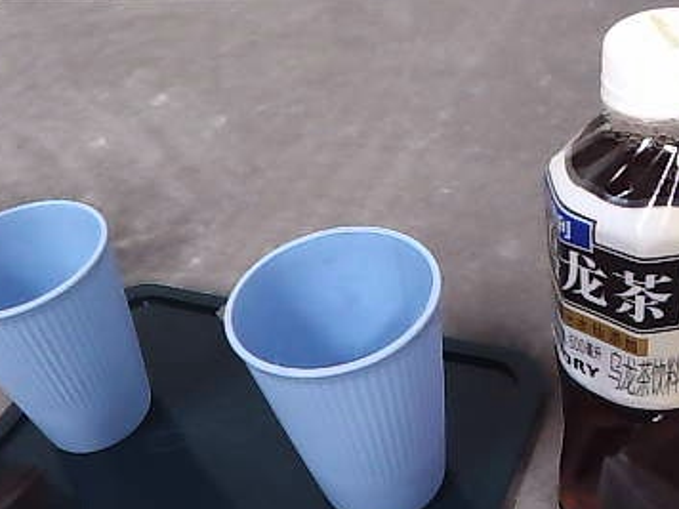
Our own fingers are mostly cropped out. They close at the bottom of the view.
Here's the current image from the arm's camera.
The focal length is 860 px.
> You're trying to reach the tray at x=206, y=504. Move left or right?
It's left for the tray at x=206, y=504.
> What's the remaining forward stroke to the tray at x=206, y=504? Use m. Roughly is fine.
0.22 metres in the pointing direction.
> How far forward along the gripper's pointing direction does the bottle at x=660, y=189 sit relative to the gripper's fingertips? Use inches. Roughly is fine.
4 inches ahead.
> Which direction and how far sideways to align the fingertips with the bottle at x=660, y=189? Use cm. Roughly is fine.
My estimate is 9 centimetres right.
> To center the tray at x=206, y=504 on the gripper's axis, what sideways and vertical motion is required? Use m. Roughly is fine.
It's 0.05 metres left and 0.16 metres down in the gripper's frame.
